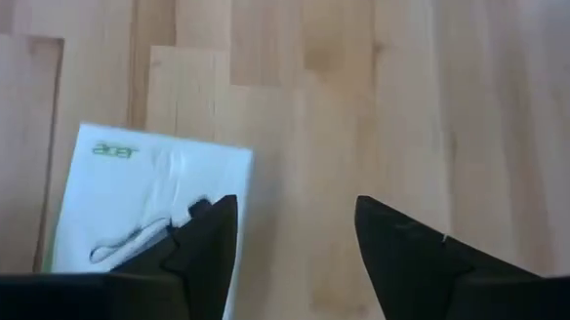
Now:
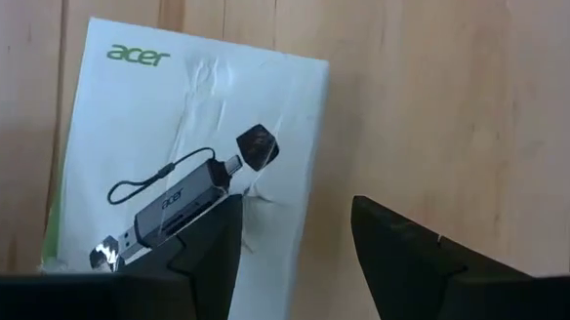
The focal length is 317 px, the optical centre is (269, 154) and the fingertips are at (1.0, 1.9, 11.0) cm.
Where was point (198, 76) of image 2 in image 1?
[159, 164]
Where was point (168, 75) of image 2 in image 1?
[137, 164]
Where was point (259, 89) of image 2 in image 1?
[202, 172]
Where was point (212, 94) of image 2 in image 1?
[170, 176]
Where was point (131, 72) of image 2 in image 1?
[110, 163]
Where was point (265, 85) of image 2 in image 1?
[207, 169]
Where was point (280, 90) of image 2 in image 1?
[218, 171]
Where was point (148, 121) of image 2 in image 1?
[120, 199]
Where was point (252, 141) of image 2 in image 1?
[198, 210]
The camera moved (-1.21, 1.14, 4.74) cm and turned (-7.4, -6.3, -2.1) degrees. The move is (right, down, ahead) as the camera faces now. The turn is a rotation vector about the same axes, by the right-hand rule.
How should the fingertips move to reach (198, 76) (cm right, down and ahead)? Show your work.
Match in image 1: (159, 164)
Lens distortion: small
With the camera's turn undone = (159, 164) rotated by (7.4, 6.3, 2.1) degrees = (197, 120)
Shift in y = 120 - 76 = 44 px
Pixels from centre = 120 - 154 = -34 px
Depth = (focal length × move down - pixels from centre × move ahead) / shift = (317 × 1.14 - (-34) × 4.74) / 44 = (361.38 - (-161.16)) / 44 = 522.54 / 44 = 11.9 cm
Right of the camera = (x - centre x) × depth / focal length = (198 - 269) × 11.9 / 317 = -2.7 cm
Down from the camera = (y - centre y) × depth / focal length = (76 - 154) × 11.9 / 317 = -2.9 cm
From the fingertips = (right, down, depth) - fingertips = (-2.7, -2.9, 11.9) - (1.0, 1.9, 11.0) = (-3.7, -4.8, 0.9) cm
Would the fingertips close on that exact spot? no
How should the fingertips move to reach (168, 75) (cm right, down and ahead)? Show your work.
Match in image 1: (137, 164)
Lens distortion: small
With the camera's turn undone = (137, 164) rotated by (7.4, 6.3, 2.1) degrees = (176, 119)
Shift in y = 119 - 75 = 44 px
Pixels from centre = 119 - 154 = -35 px
Depth = (focal length × move down - pixels from centre × move ahead) / shift = (317 × 1.14 - (-35) × 4.74) / 44 = (361.38 - (-165.9)) / 44 = 527.28 / 44 = 12.0 cm
Right of the camera = (x - centre x) × depth / focal length = (168 - 269) × 12.0 / 317 = -3.8 cm
Down from the camera = (y - centre y) × depth / focal length = (75 - 154) × 12.0 / 317 = -3.0 cm
From the fingertips = (right, down, depth) - fingertips = (-3.8, -3.0, 12.0) - (1.0, 1.9, 11.0) = (-4.8, -4.9, 1.0) cm
Would the fingertips close on that exact spot? no
